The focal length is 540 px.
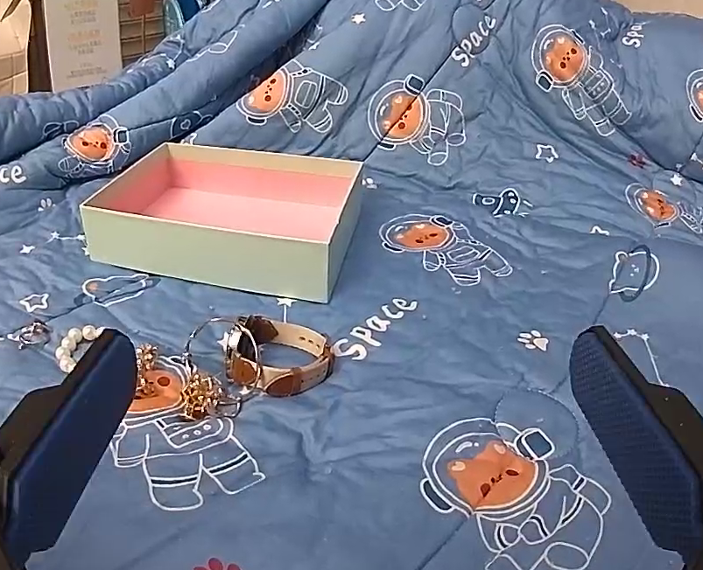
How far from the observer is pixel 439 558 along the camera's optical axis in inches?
8.55

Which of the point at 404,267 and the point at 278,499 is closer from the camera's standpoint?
the point at 278,499

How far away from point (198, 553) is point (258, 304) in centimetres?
19.7

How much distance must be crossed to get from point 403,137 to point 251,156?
163mm

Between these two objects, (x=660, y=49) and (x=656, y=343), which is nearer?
(x=656, y=343)

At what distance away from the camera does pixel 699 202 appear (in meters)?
0.50

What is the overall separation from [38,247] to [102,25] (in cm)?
45.6

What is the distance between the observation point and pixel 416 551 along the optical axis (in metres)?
0.22

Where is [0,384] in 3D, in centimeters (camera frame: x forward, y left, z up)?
(26.9, 20.5, -7.0)

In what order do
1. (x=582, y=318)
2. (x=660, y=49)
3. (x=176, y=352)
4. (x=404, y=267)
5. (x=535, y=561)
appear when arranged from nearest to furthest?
(x=535, y=561), (x=176, y=352), (x=582, y=318), (x=404, y=267), (x=660, y=49)

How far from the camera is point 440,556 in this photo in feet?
0.71

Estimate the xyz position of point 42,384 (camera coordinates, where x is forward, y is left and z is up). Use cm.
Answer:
(28.0, 18.1, -6.7)

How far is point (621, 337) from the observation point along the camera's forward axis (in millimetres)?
345

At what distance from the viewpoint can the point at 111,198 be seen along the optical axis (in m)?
0.41

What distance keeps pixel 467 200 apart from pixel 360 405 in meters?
0.29

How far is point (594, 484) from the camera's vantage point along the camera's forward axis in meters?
0.25

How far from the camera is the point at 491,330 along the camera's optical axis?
0.35 m
